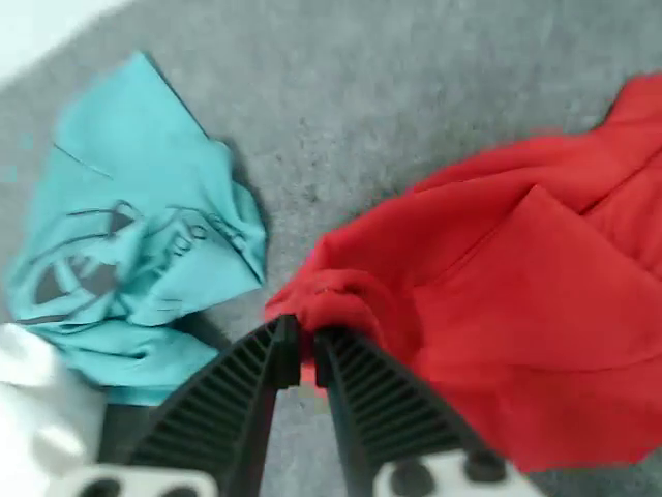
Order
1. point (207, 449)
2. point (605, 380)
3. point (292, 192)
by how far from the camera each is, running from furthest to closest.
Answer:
1. point (292, 192)
2. point (605, 380)
3. point (207, 449)

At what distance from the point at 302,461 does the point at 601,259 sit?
18.1 centimetres

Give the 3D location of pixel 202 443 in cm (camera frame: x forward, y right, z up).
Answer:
(8.5, -2.1, -3.6)

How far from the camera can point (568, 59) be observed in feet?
0.818

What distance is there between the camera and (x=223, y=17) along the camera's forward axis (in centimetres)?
27.5

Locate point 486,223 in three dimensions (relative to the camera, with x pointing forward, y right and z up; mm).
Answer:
(215, 75, 10)

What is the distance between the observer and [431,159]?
25.7cm

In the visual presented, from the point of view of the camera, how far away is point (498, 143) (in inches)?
9.95

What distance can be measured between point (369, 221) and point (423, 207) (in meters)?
0.024

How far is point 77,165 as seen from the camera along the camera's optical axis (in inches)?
11.39

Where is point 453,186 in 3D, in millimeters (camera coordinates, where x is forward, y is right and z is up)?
(206, 58, 25)

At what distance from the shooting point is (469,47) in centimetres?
25.6

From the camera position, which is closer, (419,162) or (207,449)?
(207,449)

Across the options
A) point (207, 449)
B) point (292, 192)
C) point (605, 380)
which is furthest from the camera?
point (292, 192)

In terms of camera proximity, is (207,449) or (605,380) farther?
(605,380)

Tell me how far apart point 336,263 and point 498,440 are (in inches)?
3.99

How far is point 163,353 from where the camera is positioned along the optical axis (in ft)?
0.809

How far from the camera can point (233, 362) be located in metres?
0.108

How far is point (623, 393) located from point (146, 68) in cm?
29.5

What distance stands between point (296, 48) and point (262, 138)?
0.179 ft

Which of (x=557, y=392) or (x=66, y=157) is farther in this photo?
(x=66, y=157)

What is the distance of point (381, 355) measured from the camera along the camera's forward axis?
10.9cm

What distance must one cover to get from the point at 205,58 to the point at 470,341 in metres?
0.213
